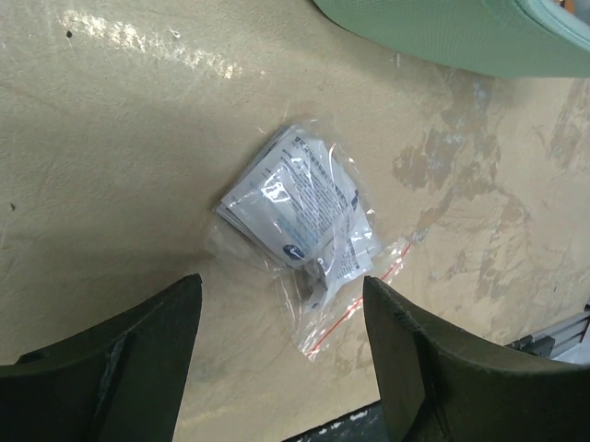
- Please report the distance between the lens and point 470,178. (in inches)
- 10.4 in
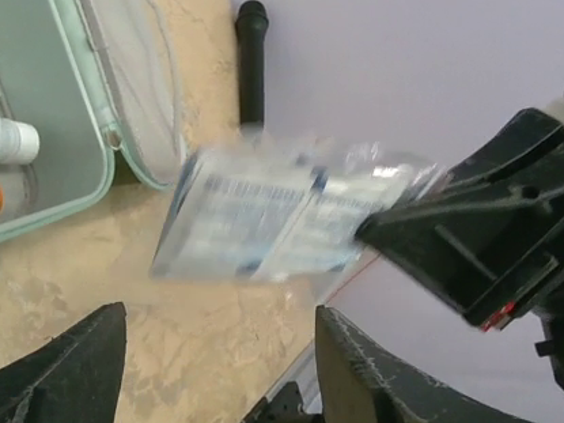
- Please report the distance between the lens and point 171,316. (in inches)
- 19.7 in
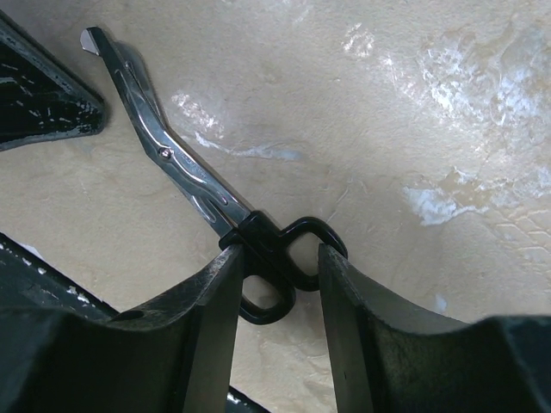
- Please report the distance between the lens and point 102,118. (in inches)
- 5.5 in
